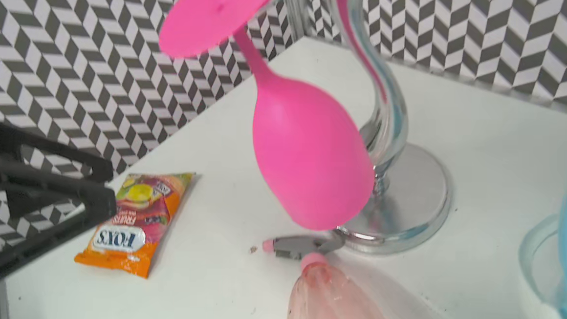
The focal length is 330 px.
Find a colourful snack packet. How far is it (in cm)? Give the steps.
Pixel: (124, 241)
Opposite edges: (110, 268), (153, 174)
Apparent size = sqrt((153 - 110)^2 + (268 - 174)^2) = 103 px
Actual size: about 14.5 cm
Depth = focal length * actual size / apparent size = 330 * 14.5 / 103 = 46.5 cm
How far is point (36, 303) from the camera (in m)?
0.463
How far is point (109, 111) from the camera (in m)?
0.571
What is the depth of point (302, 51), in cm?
65.3
